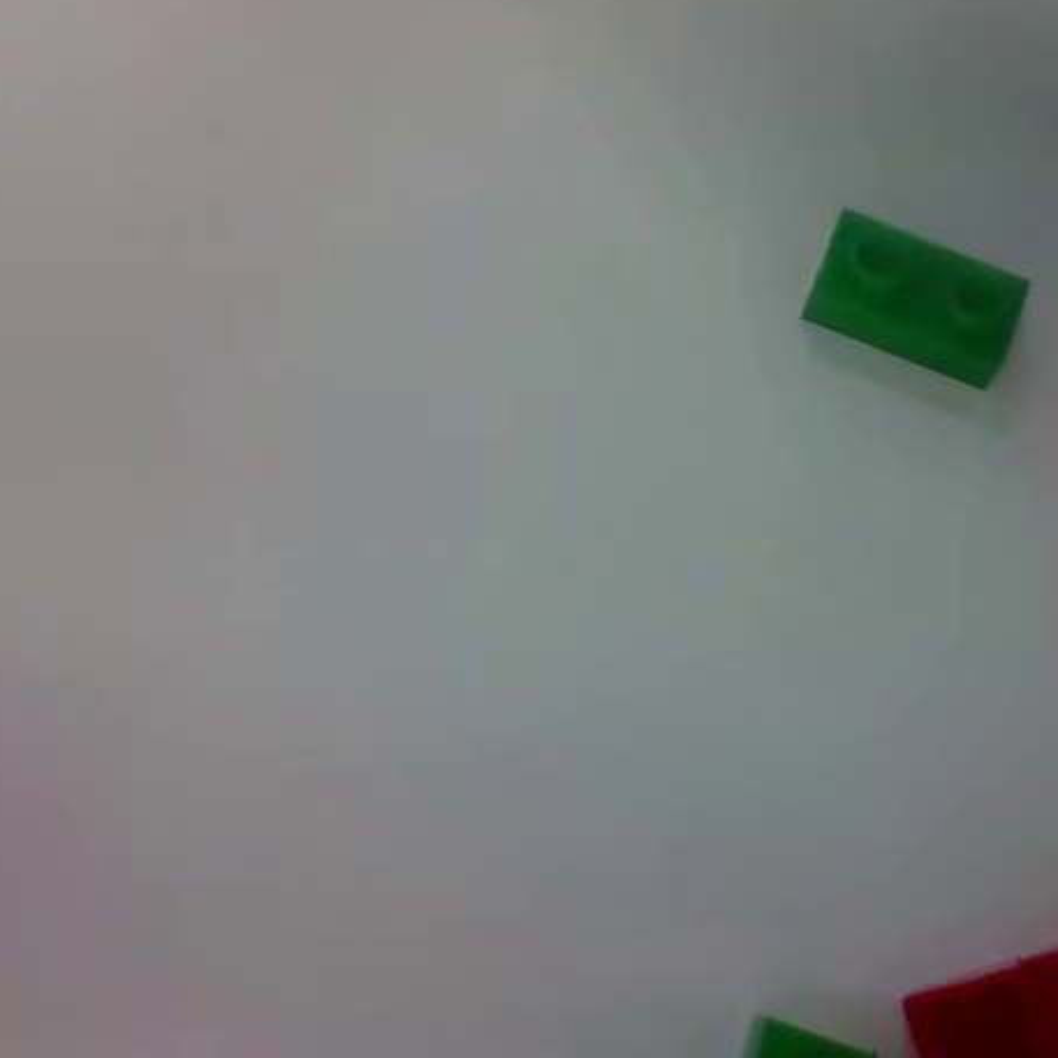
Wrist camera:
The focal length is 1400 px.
### Before I do anything, I need to know how wide the green block at (897, 292) is.
approx. 0.7 inches

### Range to the green block at (897, 292)?
approx. 8.3 inches

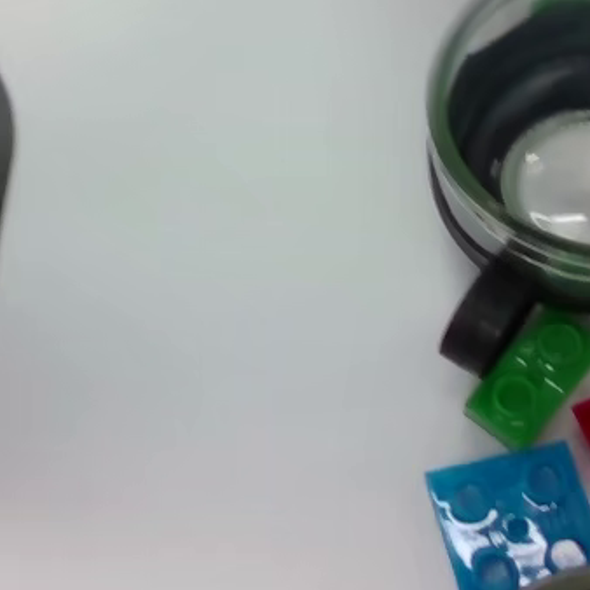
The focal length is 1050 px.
### Range to the green two-stud brick?
approx. 9.4 inches

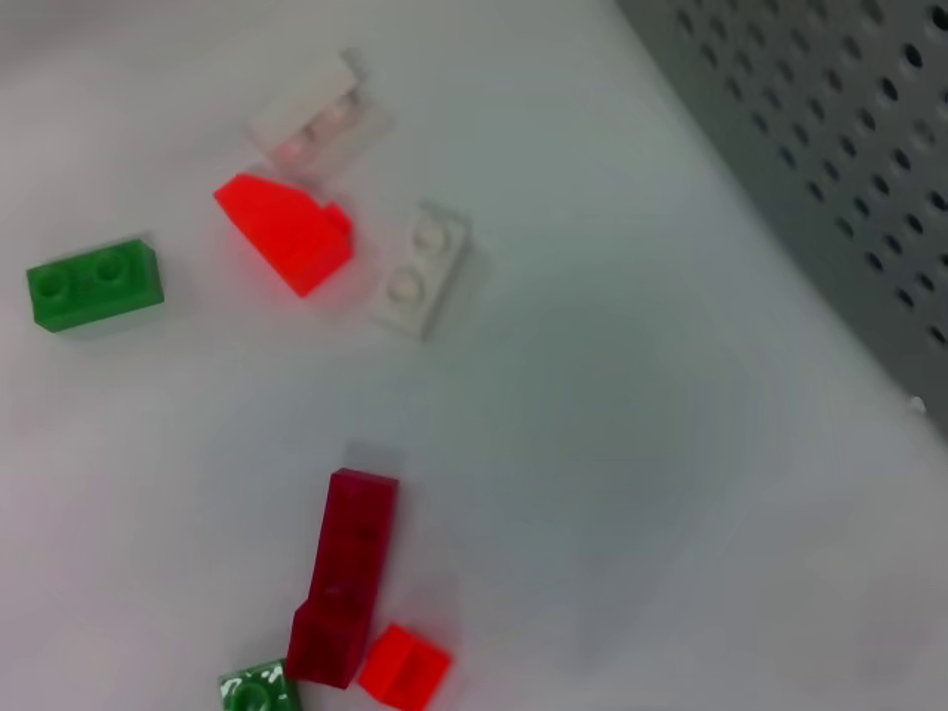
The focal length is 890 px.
### Range to the small red block at (406, 667)?
approx. 8.0 inches

